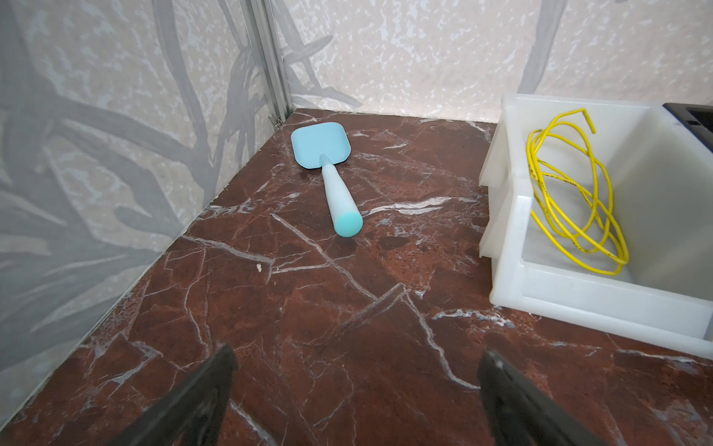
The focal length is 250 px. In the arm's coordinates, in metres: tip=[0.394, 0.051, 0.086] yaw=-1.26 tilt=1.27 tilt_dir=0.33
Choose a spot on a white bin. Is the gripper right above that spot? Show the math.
White bin: pixel (578, 300)
Spot straight below the gripper: (361, 414)
Error right in the image ≈ 0.130 m
Error up in the image ≈ 0.042 m
Image right, in the arm's axes = (cos(yaw), sin(yaw)) = (cos(-1.26), sin(-1.26)) = (0.306, -0.952)
Image up, in the arm's axes = (-sin(yaw), cos(yaw)) = (0.952, 0.306)
Move = error right × image right + error up × image up = 0.130 × (0.306, -0.952) + 0.042 × (0.952, 0.306) = (0.080, -0.111) m
Goal = tip + move = (0.394, 0.051) + (0.080, -0.111) = (0.474, -0.060) m
Length of the move = √(0.080² + (-0.111)²) = 0.137 m
Lined up (within 0.02 m)? 0.137 ≥ 0.02, so no
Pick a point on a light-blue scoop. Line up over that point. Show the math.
Light-blue scoop: pixel (320, 145)
Spot straight below the gripper: (361, 414)
Error right in the image ≈ -0.044 m
Error up in the image ≈ 0.259 m
Image right, in the arm's axes = (cos(yaw), sin(yaw)) = (cos(-1.26), sin(-1.26)) = (0.306, -0.952)
Image up, in the arm's axes = (-sin(yaw), cos(yaw)) = (0.952, 0.306)
Move = error right × image right + error up × image up = -0.044 × (0.306, -0.952) + 0.259 × (0.952, 0.306) = (0.233, 0.121) m
Goal = tip + move = (0.394, 0.051) + (0.233, 0.121) = (0.627, 0.172) m
Length of the move = √(0.233² + 0.121²) = 0.263 m
Lined up before moving (within 0.02 m)? 0.263 ≥ 0.02, so no
